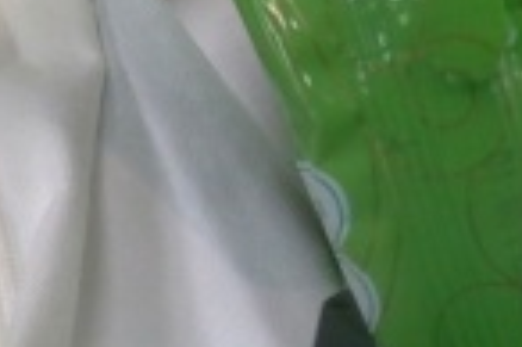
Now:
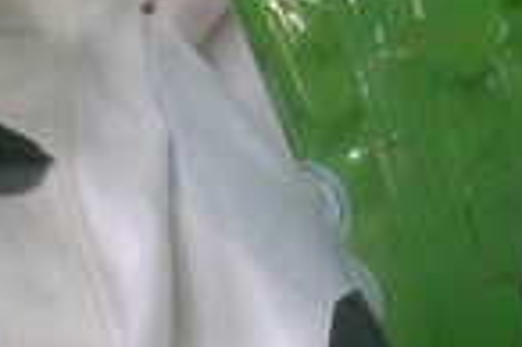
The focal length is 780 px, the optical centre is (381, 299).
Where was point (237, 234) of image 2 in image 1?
[176, 194]
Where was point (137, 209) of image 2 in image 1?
[53, 151]
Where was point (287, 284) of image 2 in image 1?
[230, 255]
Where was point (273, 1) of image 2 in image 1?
moved
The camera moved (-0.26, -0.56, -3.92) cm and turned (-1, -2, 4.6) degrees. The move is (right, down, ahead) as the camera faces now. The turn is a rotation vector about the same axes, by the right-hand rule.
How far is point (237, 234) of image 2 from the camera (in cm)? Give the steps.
In image 1: (176, 194)
Lens distortion: small
With the camera's turn undone = (176, 194) rotated by (1, 2, -4.6) degrees = (196, 197)
Shift in x = 196 - 237 = -41 px
Pixels from centre = 196 - 381 = -185 px
Depth = (focal length * move right - pixels from centre * move ahead) / shift = (780 * (-0.26) - (-185) * (-3.92)) / (-41) = (-202.8 - 725.2) / (-41) = -928 / (-41) = 22.6 cm
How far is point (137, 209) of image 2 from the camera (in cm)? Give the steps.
In image 1: (53, 151)
Lens distortion: small
With the camera's turn undone = (53, 151) rotated by (1, 2, -4.6) degrees = (72, 165)
Shift in x = 72 - 137 = -65 px
Pixels from centre = 72 - 381 = -309 px
Depth = (focal length * move right - pixels from centre * move ahead) / shift = (780 * (-0.26) - (-309) * (-3.92)) / (-65) = (-202.8 - 1211.28) / (-65) = -1414.08 / (-65) = 21.8 cm
